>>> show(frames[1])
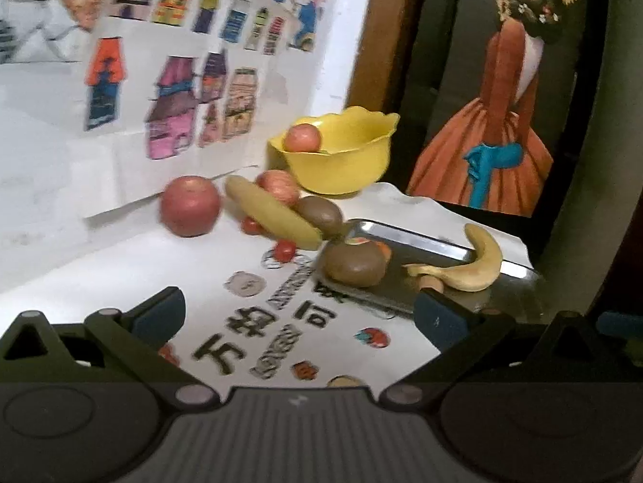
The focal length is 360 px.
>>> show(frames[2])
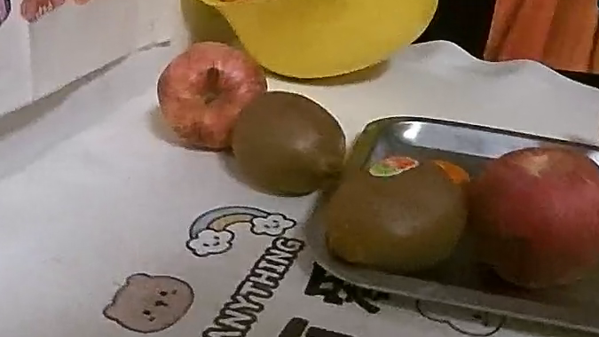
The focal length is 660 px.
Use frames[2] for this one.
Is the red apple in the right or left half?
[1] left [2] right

2

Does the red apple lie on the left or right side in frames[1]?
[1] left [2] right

1

